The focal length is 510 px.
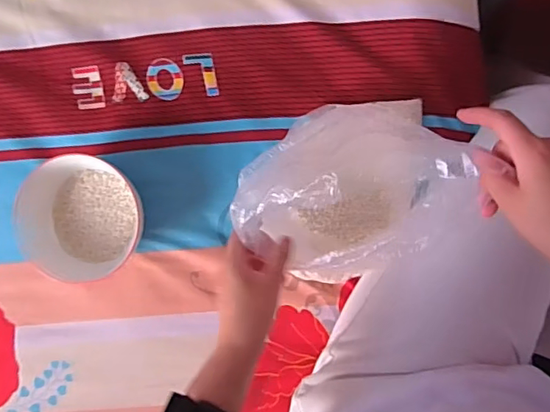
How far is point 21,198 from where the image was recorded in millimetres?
582

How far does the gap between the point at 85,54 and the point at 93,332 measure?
337mm

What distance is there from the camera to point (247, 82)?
0.597 metres

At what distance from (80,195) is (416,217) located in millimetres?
380

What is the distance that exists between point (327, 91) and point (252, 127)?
0.098 meters

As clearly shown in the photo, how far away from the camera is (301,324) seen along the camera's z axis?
23.66 inches

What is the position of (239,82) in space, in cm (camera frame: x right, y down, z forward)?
(-4.1, -14.5, 59.8)

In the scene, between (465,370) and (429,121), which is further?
(429,121)

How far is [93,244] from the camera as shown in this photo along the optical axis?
600 millimetres

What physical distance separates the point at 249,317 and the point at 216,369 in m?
0.052

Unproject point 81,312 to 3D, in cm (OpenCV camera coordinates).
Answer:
(-23.7, 13.0, 63.6)

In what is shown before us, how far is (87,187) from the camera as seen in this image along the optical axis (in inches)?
23.55

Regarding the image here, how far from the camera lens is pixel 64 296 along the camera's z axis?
0.636 meters

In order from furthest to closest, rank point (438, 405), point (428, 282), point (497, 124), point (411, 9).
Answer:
point (411, 9) → point (428, 282) → point (438, 405) → point (497, 124)

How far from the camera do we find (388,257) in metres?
0.486

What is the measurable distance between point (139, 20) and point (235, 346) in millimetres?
404

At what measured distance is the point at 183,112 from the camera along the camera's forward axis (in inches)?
23.84

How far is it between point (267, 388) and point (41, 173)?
35.9 centimetres

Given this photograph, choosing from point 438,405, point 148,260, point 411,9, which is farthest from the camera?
point 148,260

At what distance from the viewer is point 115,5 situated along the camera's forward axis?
61.2 cm

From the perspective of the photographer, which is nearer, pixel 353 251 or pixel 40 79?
pixel 353 251

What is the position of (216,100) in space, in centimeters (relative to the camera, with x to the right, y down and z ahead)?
(-6.9, -12.5, 60.3)

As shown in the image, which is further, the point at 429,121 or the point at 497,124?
the point at 429,121
